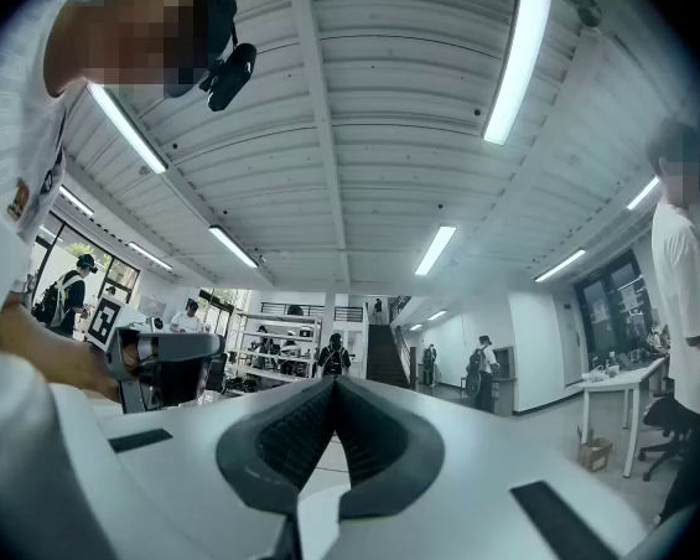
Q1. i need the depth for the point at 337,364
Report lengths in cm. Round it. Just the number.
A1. 268

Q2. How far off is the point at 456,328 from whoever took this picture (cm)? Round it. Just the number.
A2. 525

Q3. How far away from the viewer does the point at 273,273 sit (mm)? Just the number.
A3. 4340

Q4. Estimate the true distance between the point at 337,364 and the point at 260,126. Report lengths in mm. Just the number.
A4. 3135

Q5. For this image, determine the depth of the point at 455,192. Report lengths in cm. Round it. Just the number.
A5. 203

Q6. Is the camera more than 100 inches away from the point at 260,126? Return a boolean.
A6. false

